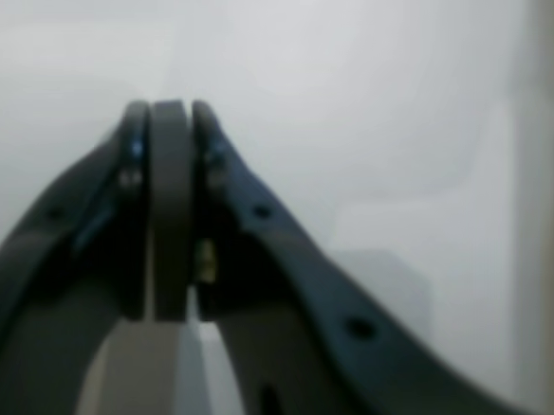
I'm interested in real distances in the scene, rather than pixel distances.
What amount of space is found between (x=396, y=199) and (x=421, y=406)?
0.088m

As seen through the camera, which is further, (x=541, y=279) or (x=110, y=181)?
(x=541, y=279)

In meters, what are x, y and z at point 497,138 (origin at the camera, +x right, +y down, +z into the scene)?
(0.054, -0.018, 0.144)

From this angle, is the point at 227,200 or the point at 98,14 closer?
the point at 227,200

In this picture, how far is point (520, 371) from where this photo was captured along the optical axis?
0.494 feet

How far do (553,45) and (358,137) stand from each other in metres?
0.053

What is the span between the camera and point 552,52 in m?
0.142

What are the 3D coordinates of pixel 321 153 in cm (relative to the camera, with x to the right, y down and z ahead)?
(1.0, -1.4, 13.6)

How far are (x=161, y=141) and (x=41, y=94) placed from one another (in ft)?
0.151

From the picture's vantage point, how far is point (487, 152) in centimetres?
14.4

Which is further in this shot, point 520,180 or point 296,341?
point 520,180

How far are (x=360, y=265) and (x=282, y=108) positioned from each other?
4.5 centimetres

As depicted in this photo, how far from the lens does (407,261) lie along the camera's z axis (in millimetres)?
144

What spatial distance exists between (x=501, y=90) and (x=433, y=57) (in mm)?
19

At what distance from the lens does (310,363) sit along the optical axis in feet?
0.215

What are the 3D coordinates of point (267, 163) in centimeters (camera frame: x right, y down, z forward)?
(-0.3, -1.1, 13.4)

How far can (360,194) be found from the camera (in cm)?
14.0

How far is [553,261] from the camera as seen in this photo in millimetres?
150

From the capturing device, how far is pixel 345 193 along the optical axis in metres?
0.139

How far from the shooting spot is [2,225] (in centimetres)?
12.1

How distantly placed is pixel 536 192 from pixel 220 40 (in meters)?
0.089
